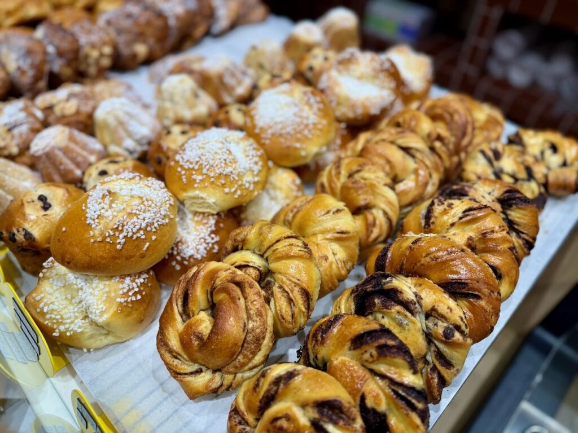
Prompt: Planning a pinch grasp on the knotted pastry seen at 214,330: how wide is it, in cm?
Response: 9

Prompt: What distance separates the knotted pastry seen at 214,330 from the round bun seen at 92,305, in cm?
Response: 12

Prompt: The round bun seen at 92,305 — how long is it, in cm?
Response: 11

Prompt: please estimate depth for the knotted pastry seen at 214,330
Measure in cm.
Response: 44

